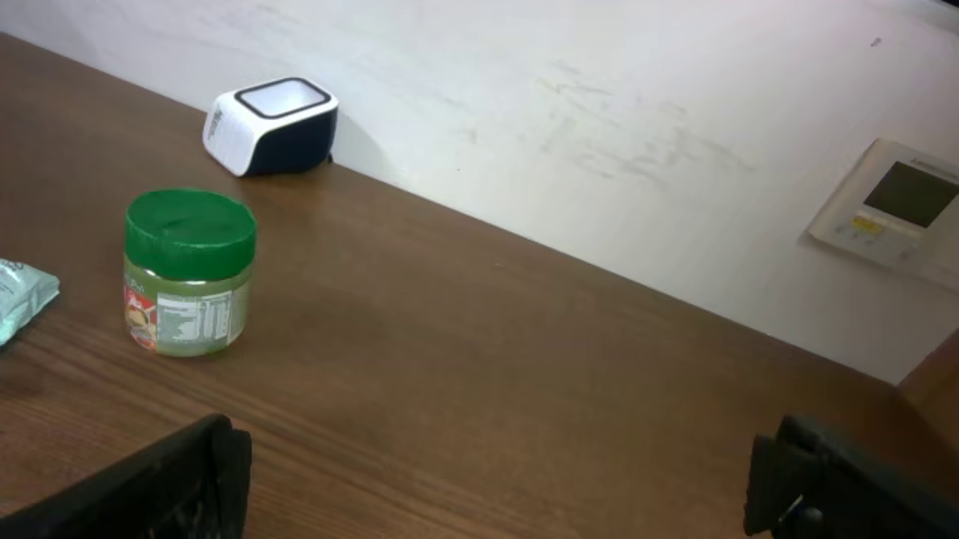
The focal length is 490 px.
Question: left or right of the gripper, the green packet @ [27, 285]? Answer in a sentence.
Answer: Horizontally, the green packet @ [27, 285] is offset from the gripper to the left.

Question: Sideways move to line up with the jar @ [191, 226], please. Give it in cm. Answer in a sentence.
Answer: Laterally, the jar @ [191, 226] lies away from the gripper tips by 15.8 cm to the left.

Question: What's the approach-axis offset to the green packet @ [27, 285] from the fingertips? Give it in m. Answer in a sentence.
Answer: To be level with the green packet @ [27, 285], the gripper must still advance 0.165 m.

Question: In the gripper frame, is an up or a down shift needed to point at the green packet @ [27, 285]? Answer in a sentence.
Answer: In the gripper's own frame, pointing straight at the green packet @ [27, 285] requires the gripper to move down.

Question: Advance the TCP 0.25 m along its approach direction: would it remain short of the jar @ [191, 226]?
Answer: No

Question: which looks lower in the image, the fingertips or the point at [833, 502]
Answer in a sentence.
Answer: In the image, the point at [833, 502] appears lower than the fingertips.

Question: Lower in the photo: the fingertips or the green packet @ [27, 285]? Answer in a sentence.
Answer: The fingertips are lower in the photo.

